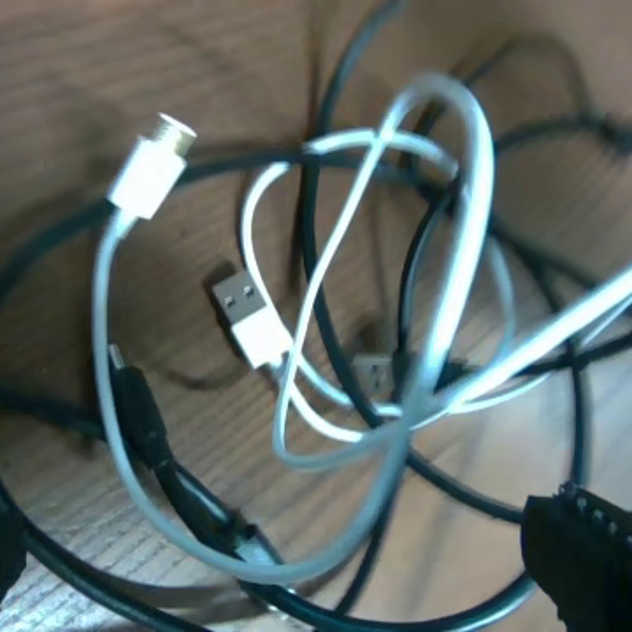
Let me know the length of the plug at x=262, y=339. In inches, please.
I'd say 1.1 in.
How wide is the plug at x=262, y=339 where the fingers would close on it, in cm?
Looks like 1.4 cm.
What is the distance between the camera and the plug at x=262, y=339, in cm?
I'd estimate 16.4 cm.
